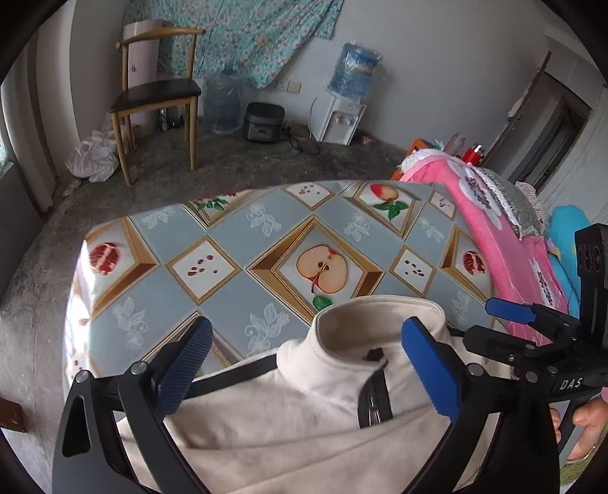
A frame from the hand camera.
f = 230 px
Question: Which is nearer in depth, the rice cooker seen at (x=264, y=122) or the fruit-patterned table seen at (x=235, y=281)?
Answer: the fruit-patterned table

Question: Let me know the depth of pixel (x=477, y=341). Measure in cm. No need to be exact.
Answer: 12 centimetres

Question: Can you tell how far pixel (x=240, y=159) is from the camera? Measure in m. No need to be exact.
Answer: 1.13 metres

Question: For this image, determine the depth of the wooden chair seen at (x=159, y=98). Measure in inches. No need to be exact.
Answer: 24 inches

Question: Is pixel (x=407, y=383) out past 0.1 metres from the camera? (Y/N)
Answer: Y

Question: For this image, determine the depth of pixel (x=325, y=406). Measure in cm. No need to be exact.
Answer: 18 centimetres

